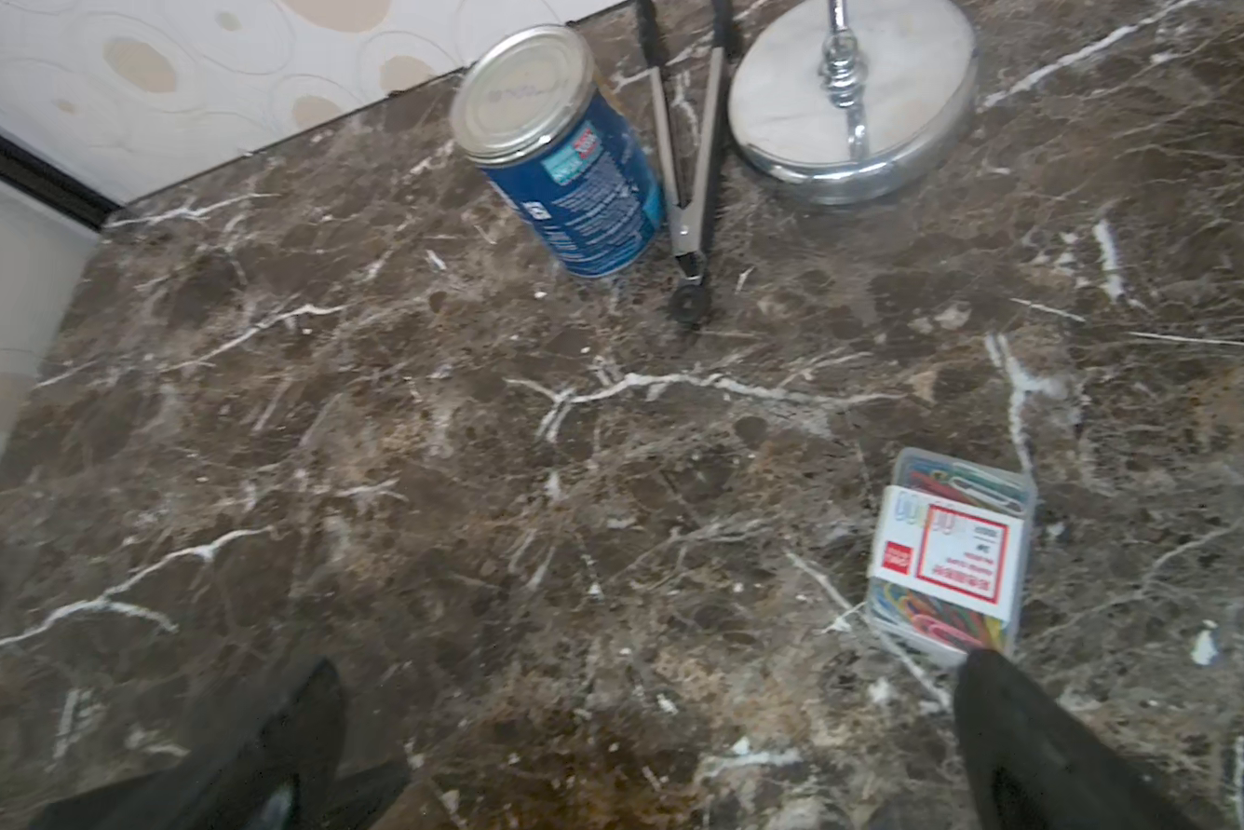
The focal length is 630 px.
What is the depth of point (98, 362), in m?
0.578
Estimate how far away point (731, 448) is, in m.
0.319
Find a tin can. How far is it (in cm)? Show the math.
Pixel: (538, 126)
Edge pixels: (498, 189), (625, 119)
Apparent size = sqrt((625 - 498)**2 + (189 - 119)**2) = 145 px
True size ~ 7.6 cm
Distance from the camera = focal length * true size / apparent size = 630 * 7.6 / 145 = 33.0 cm
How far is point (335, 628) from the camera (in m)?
0.361
